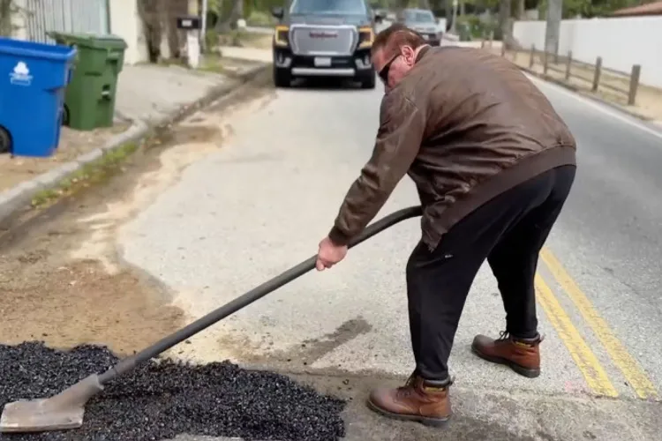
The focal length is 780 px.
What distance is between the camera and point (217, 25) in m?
36.5

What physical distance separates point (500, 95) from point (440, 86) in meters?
0.26

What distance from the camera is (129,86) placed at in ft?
44.8

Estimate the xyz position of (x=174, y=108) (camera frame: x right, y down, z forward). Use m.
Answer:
(-2.47, -1.77, 12.26)

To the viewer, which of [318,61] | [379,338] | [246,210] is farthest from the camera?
[318,61]

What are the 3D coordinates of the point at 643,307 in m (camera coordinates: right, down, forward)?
(1.95, 0.54, 4.84)

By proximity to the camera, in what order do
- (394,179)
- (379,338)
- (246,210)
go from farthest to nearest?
(246,210)
(379,338)
(394,179)

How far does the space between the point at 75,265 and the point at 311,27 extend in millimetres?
11416

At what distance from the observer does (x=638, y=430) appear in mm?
3404

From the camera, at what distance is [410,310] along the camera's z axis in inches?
133

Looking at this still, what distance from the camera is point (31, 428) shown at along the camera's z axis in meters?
3.15

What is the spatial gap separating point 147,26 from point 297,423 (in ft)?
54.7

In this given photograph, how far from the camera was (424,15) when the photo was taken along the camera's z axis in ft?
107

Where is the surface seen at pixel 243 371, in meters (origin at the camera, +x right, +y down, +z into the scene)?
(-0.42, 0.72, 3.69)

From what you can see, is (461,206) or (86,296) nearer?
(461,206)

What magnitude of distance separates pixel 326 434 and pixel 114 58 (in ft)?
24.4

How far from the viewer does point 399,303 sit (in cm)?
474

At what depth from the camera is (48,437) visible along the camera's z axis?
10.3ft

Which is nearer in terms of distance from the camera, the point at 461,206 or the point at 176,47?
the point at 461,206

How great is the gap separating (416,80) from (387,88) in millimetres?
262

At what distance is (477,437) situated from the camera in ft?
10.9

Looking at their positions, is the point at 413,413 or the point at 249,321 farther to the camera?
the point at 249,321

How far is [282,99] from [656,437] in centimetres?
1195
